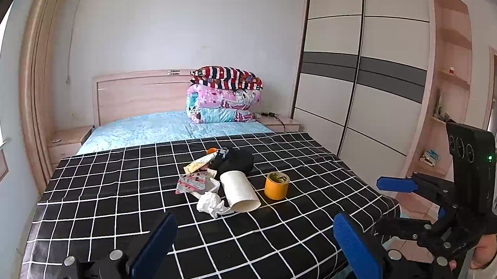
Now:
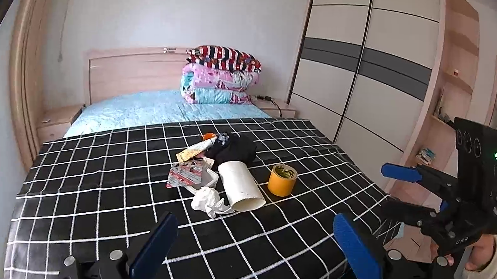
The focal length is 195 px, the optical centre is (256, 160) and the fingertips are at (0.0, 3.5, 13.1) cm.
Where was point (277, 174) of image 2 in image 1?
[271, 180]
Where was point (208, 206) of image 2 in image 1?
[210, 207]
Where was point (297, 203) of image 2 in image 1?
[291, 204]
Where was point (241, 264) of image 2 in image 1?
[238, 255]
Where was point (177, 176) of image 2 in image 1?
[184, 184]
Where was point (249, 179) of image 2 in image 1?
[247, 185]
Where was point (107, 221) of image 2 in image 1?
[123, 222]
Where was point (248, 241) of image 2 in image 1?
[245, 236]
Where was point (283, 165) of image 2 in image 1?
[277, 173]
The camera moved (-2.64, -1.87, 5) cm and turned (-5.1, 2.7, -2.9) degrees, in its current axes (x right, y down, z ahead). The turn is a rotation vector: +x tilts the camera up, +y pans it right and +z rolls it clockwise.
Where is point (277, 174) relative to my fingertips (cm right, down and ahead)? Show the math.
Match in image 1: (271, 180)
Lens distortion: small
With the camera's turn undone = (271, 180) rotated by (5.1, -2.7, 2.9) degrees = (261, 163)
Disparity in x = 261 − 277 = -16 px
Pixels from centre = 261 − 256 = 5 px
Depth = (focal length × move right − pixels from centre × move ahead) / disparity = (195 × (-2.64) − 5 × 5) / (-16) = (-514.8 − 25) / (-16) = -539.8 / (-16) = 33.7 cm
Right of the camera = (x − centre x) × depth / focal length = (277 − 256) × 33.7 / 195 = 3.6 cm
Down from the camera = (y − centre y) × depth / focal length = (174 − 160) × 33.7 / 195 = 2.4 cm
From the fingertips = (right, down, depth) − fingertips = (3.6, 2.4, 33.7) − (0.0, 3.5, 13.1) = (3.6, -1.1, 20.6) cm
Would closing now pinch that exact spot? no
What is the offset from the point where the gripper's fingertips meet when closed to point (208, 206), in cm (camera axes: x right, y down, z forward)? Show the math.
Match in image 1: (210, 207)
Lens distortion: small
With the camera's turn undone = (210, 207) rotated by (5.1, -2.7, 2.9) degrees = (199, 187)
Disparity in y = 187 − 206 = -19 px
Pixels from centre = 187 − 160 = 27 px
Depth = (focal length × move down − pixels from centre × move ahead) / disparity = (195 × (-1.87) − 27 × 5) / (-19) = (-364.65 − 135) / (-19) = -499.65 / (-19) = 26.3 cm
Right of the camera ≈ -6.7 cm
Down from the camera ≈ 6.4 cm
From the fingertips = (right, down, depth) − fingertips = (-6.7, 6.4, 26.3) − (0.0, 3.5, 13.1) = (-6.7, 2.9, 13.2) cm
Would closing now pinch that exact spot? no
